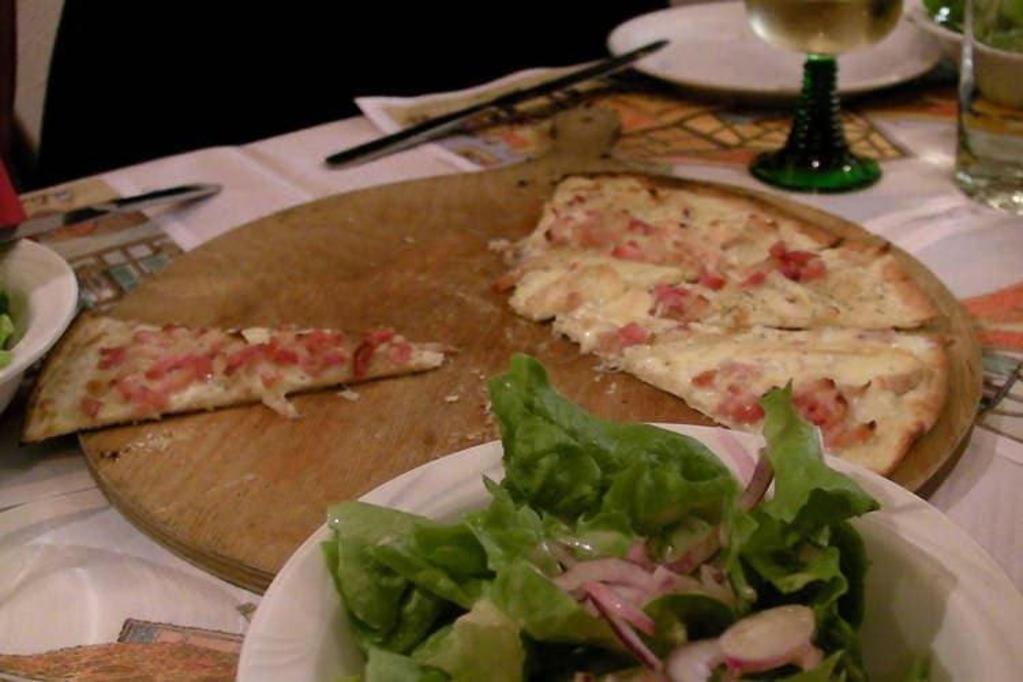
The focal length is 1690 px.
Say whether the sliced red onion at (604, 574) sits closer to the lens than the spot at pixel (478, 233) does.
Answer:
Yes.
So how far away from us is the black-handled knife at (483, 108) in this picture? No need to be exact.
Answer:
~93 cm.
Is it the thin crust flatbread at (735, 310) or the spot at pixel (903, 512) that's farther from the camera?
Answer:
The thin crust flatbread at (735, 310).
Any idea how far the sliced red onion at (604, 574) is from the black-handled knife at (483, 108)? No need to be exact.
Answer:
~51 cm.
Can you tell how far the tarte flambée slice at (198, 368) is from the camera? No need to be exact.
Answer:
~68 cm.
